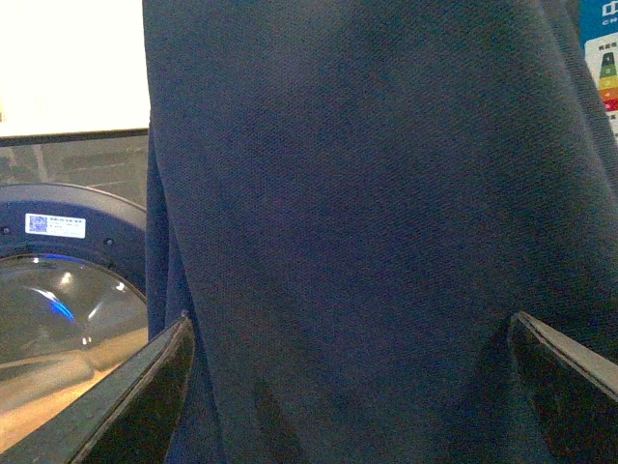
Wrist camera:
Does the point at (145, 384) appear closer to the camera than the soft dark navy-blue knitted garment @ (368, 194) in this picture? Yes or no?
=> yes
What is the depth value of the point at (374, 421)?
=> 116mm
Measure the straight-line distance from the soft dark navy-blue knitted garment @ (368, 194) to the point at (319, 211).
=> 16mm
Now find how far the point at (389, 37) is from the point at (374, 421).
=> 109mm
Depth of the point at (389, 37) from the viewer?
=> 101mm
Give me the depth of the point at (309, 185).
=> 114mm
